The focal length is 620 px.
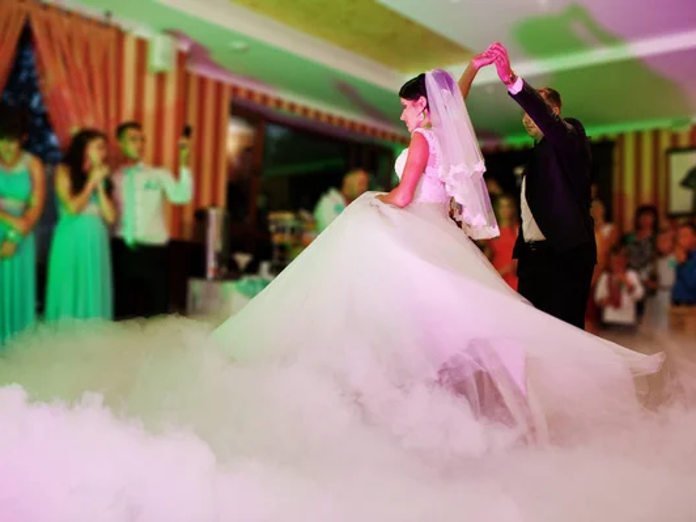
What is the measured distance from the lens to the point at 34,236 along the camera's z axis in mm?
3990

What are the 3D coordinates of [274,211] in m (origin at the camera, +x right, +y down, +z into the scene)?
(-0.78, -0.53, 6.58)

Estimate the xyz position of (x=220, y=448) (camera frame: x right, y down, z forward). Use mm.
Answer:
(-394, 577, 1915)

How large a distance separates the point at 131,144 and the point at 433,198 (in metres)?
2.79

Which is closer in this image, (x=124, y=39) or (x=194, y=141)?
(x=124, y=39)

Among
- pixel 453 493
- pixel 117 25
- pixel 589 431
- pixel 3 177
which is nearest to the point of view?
pixel 453 493

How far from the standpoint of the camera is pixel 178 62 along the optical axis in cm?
500

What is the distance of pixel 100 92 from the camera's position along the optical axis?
4424 mm

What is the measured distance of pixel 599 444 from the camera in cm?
209

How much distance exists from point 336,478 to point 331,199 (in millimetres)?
4325

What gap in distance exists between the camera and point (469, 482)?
175 centimetres

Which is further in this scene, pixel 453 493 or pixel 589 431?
pixel 589 431

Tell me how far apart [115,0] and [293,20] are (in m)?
1.33

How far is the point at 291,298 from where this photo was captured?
7.72ft

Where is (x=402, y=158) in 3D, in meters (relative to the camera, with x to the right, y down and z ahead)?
(0.22, -0.42, 2.57)

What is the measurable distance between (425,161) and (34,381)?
5.95ft

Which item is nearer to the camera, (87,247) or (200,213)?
(87,247)

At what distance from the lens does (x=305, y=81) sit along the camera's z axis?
587 centimetres

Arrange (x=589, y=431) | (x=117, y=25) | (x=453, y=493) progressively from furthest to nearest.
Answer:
(x=117, y=25) → (x=589, y=431) → (x=453, y=493)

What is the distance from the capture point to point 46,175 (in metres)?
4.27

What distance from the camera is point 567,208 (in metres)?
2.37

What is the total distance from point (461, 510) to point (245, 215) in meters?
4.85

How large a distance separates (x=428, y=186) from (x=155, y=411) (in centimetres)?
131
